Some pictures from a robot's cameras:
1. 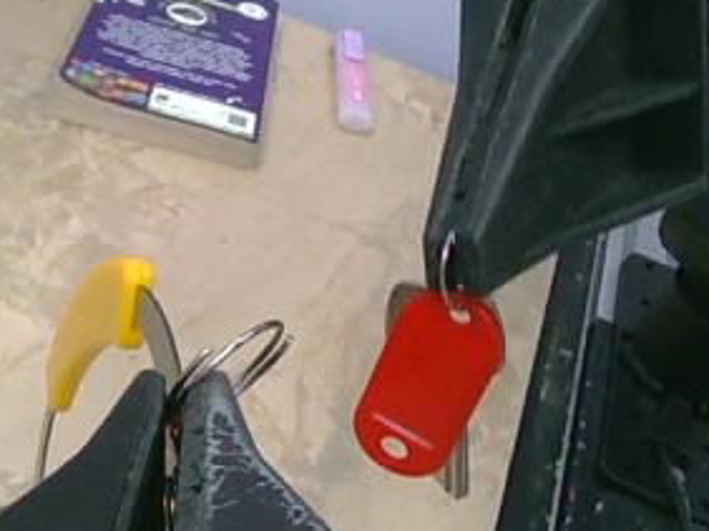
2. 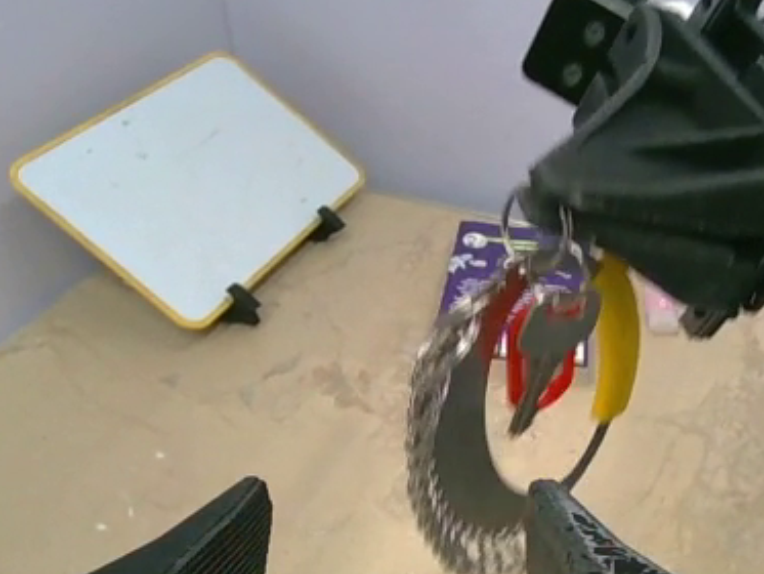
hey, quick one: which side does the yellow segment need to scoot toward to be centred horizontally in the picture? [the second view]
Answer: left
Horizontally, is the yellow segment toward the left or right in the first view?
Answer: left
